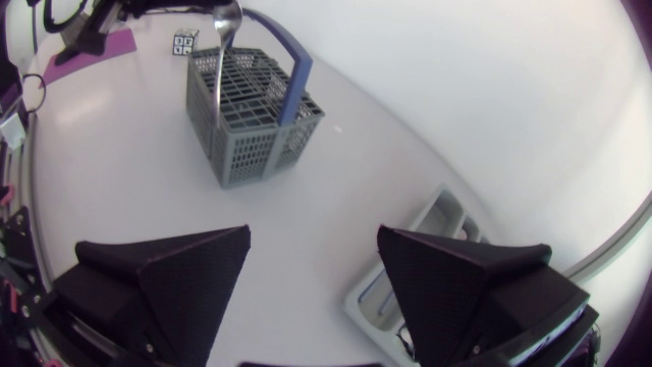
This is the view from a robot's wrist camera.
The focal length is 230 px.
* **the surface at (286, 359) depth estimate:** 20.9 cm
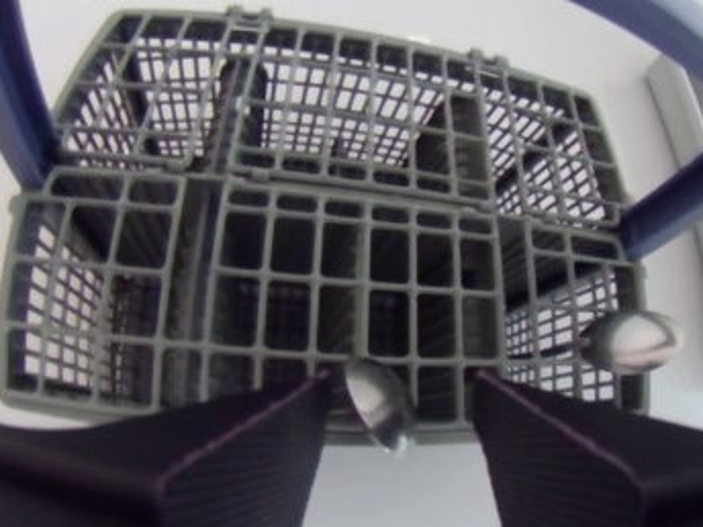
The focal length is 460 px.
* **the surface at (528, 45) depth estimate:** 36.6 cm
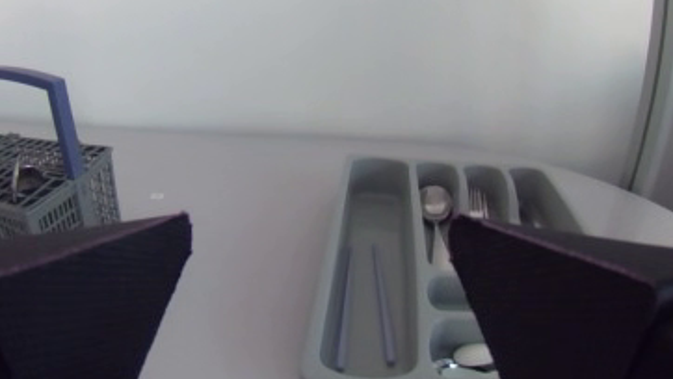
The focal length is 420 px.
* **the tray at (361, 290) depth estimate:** 41.2 cm
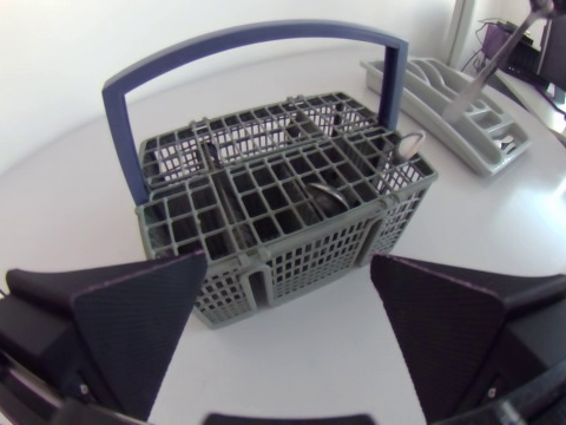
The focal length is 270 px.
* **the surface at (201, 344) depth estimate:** 22.0 cm
